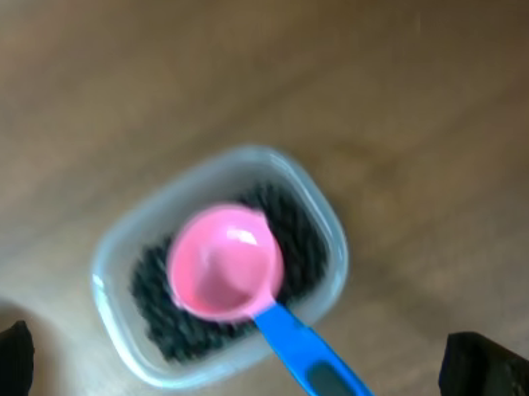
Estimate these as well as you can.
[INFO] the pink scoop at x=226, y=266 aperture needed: 7.5cm
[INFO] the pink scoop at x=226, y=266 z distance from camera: 29.2cm
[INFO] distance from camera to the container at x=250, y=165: 28.6cm
